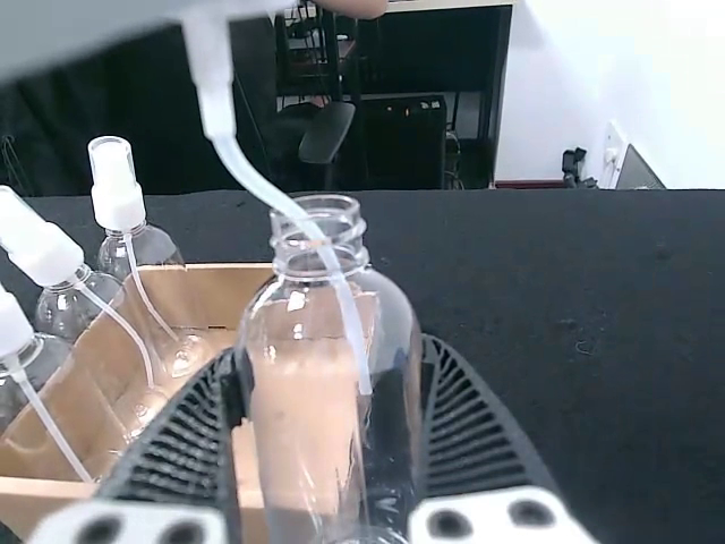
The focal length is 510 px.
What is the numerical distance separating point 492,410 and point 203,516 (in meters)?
0.06

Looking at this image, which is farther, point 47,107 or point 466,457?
point 47,107

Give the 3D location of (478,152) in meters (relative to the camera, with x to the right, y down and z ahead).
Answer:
(0.509, -0.477, 2.142)

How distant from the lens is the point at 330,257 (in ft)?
0.37

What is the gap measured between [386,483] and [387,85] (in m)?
2.00

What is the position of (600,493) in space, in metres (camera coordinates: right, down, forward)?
(0.109, 0.101, 0.231)

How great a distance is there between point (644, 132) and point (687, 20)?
324mm

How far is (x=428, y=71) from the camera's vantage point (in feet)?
6.42

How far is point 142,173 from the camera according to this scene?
0.68 meters

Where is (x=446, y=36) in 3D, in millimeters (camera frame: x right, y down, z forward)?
(329, -835, 1873)

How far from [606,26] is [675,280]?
1641 millimetres

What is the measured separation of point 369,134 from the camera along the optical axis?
6.412 feet

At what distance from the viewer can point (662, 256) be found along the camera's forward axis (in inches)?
13.64

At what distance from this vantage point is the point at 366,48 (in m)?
1.86

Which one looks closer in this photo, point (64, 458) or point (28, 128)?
point (64, 458)

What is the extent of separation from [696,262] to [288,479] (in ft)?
1.07

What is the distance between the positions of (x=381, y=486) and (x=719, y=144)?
110.0cm

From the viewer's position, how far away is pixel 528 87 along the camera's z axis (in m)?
1.91

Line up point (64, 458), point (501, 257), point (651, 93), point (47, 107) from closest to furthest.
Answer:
point (64, 458) → point (501, 257) → point (47, 107) → point (651, 93)

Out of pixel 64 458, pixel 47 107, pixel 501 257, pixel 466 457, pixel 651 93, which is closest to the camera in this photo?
pixel 466 457

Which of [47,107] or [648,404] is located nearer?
[648,404]

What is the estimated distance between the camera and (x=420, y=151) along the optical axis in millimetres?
2039

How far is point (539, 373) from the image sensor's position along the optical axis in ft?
0.93
